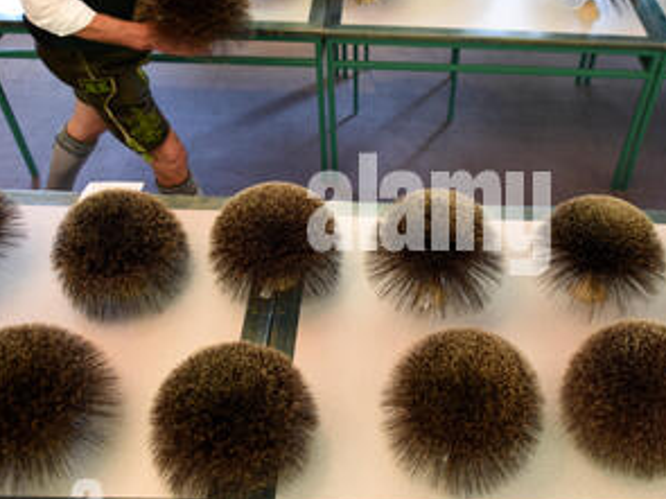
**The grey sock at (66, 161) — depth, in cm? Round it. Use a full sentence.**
The depth of the grey sock at (66, 161) is 274cm.

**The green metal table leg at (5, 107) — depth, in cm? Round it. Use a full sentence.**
The depth of the green metal table leg at (5, 107) is 294cm.

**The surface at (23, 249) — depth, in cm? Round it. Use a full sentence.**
The depth of the surface at (23, 249) is 203cm.

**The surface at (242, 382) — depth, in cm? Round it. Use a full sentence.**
The depth of the surface at (242, 382) is 158cm.

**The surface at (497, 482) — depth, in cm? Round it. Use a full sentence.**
The depth of the surface at (497, 482) is 168cm.

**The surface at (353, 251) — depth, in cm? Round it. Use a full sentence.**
The depth of the surface at (353, 251) is 210cm.

